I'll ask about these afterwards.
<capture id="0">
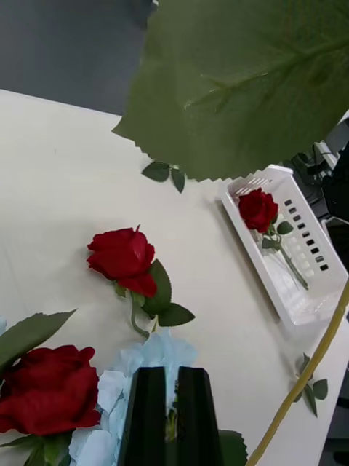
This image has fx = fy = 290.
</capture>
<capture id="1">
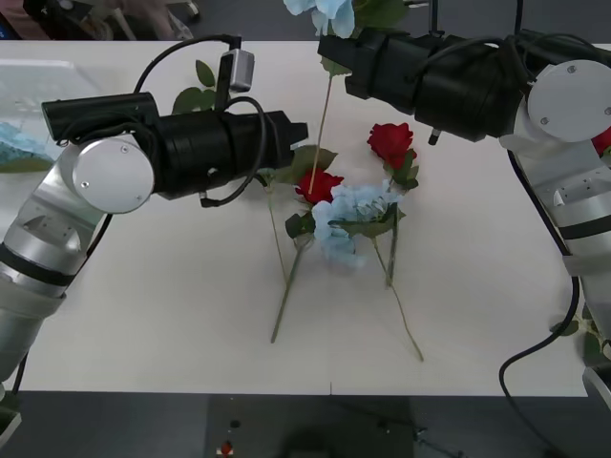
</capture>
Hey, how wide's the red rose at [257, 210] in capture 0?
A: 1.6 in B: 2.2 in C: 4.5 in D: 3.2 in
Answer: D
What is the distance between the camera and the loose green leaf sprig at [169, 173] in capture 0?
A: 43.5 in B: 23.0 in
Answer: B
